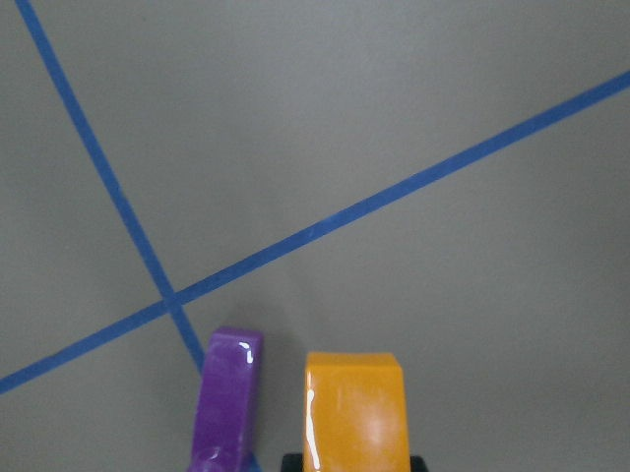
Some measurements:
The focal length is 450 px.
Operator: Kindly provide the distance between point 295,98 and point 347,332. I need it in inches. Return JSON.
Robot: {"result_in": 6.3}
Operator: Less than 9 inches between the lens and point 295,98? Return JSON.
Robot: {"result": false}
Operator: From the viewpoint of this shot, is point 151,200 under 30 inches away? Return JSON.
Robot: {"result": true}
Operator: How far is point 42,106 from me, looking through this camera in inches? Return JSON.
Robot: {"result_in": 12.7}
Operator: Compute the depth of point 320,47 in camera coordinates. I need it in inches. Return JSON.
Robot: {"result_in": 12.0}
